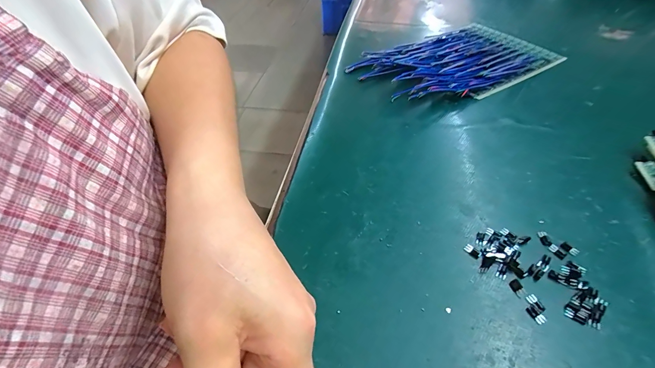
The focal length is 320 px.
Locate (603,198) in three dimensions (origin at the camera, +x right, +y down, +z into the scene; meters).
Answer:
(0.246, 0.013, 0.284)

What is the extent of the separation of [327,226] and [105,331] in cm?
15.7

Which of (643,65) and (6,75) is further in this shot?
(643,65)

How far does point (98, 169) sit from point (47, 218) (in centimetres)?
3.6

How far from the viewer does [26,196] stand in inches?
5.73

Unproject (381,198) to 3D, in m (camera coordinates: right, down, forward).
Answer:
(0.049, 0.013, 0.289)

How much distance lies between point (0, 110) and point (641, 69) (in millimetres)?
723

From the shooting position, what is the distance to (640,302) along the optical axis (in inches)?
8.54

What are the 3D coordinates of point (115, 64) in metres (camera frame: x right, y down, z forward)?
(-0.128, -0.072, 0.194)

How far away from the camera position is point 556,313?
214 millimetres

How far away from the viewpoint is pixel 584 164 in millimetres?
312

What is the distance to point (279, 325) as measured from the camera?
0.489ft

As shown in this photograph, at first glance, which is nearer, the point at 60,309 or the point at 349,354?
the point at 60,309

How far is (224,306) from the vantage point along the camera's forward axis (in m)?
0.144

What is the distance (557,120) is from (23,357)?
47.8 cm

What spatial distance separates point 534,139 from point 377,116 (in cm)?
17.0

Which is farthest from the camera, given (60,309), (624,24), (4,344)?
(624,24)

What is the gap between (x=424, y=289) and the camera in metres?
0.228

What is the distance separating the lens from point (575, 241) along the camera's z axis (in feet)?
0.825

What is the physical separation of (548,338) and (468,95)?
0.956 feet

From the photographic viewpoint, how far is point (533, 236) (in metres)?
0.255

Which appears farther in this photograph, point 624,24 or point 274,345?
point 624,24

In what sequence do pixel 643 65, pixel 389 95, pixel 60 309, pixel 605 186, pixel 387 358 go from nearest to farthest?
pixel 60 309, pixel 387 358, pixel 605 186, pixel 389 95, pixel 643 65
